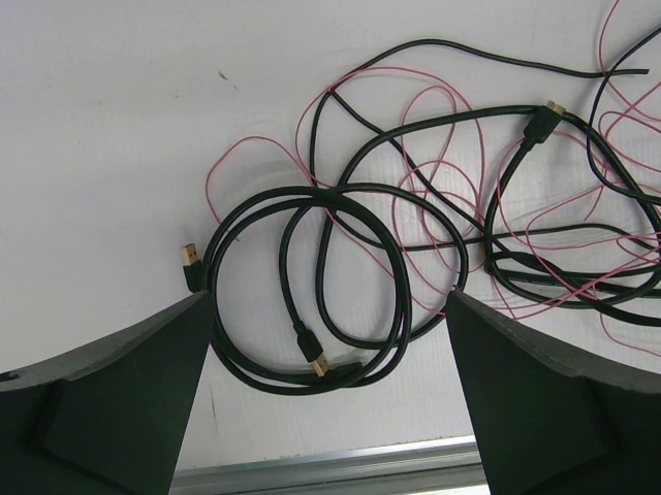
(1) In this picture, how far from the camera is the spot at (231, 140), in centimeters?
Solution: 26.6
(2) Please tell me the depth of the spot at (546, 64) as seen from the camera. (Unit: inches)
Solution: 10.2
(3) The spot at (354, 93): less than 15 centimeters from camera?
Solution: no
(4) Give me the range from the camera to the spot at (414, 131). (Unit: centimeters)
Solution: 26.0
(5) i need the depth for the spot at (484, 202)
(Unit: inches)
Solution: 10.7
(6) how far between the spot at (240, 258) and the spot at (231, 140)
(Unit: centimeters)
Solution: 7.8
